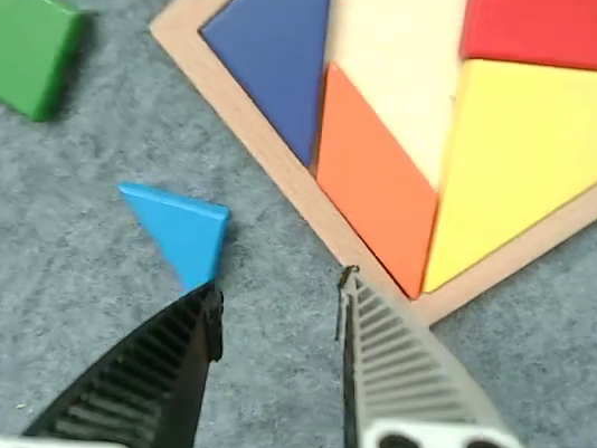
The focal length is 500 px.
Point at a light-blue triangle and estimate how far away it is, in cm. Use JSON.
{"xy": [181, 232], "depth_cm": 15.8}
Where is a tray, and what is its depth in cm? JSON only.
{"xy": [223, 86], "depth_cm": 14.4}
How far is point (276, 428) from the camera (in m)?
0.188
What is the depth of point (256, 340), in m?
0.178
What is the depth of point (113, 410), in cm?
8.6
